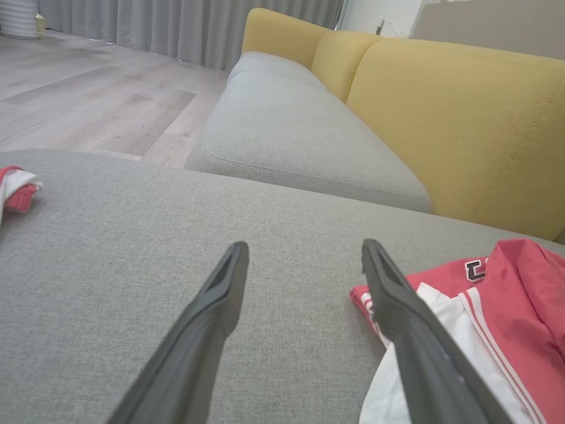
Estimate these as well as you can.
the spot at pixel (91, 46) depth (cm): 284
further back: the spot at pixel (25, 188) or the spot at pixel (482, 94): spot at pixel (482, 94)
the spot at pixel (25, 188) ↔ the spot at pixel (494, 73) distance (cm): 84
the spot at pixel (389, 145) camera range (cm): 99
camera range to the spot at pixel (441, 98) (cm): 76
